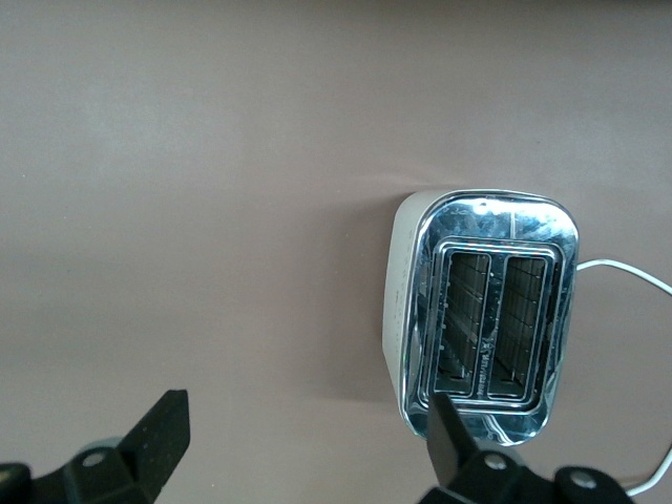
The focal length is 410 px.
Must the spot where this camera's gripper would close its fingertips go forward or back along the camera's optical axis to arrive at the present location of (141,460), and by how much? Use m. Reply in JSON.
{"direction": "back", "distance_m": 0.049}

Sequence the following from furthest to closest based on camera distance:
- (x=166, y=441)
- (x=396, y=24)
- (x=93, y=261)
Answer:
(x=93, y=261) > (x=396, y=24) > (x=166, y=441)

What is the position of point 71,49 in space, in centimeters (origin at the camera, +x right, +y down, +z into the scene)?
(-33.4, -25.6, 50.4)

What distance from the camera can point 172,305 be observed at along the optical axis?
0.554 meters

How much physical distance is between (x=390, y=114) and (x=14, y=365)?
0.621 metres

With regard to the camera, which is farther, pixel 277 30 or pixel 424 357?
pixel 277 30

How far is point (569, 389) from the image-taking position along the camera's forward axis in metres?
0.574

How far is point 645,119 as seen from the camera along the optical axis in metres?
0.519

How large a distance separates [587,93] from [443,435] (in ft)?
1.803

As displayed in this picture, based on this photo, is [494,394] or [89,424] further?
[89,424]

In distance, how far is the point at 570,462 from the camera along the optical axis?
0.592m

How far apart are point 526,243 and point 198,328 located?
0.426 meters

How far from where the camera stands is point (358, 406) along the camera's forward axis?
57.8cm

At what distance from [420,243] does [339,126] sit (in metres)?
0.230

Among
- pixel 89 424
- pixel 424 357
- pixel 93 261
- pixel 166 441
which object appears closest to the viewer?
pixel 166 441

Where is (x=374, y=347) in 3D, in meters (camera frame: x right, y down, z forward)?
(0.049, 0.129, 0.564)

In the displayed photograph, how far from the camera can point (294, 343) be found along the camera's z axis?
0.563 m

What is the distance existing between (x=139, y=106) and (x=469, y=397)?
1.696 feet

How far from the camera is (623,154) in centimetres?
52.6

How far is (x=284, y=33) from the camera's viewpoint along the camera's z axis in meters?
0.502

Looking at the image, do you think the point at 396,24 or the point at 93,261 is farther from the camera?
the point at 93,261

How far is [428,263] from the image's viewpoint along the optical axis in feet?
1.197

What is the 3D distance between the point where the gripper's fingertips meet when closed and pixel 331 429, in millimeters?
463

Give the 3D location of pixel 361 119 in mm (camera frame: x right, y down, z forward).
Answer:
(29, -172, 518)

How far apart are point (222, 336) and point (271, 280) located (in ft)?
0.346

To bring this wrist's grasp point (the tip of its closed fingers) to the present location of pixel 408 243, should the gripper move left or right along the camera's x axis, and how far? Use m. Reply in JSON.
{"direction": "right", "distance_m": 0.079}

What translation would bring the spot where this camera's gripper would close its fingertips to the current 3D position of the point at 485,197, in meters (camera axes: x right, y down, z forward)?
(0.140, -0.109, 0.194)
